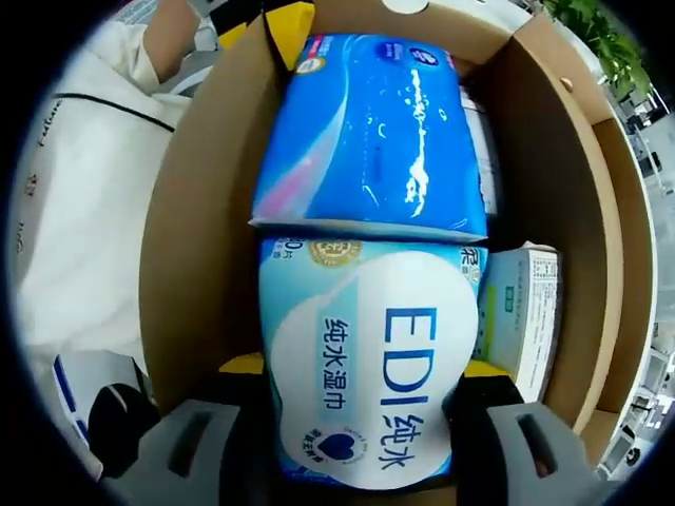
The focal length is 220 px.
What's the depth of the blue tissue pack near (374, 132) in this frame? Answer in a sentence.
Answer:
The blue tissue pack near (374, 132) appears at a camera distance of 3.0 inches.
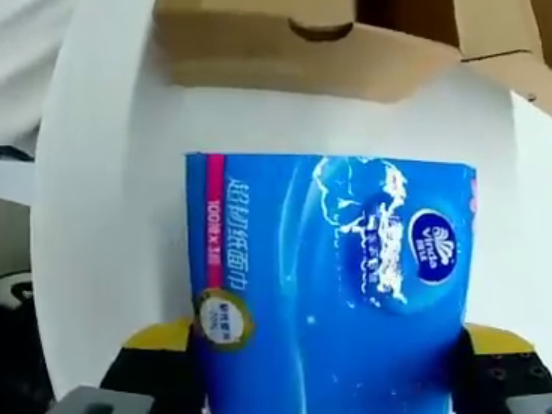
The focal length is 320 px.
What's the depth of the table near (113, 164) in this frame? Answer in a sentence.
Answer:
The table near (113, 164) appears at a camera distance of 7.8 inches.
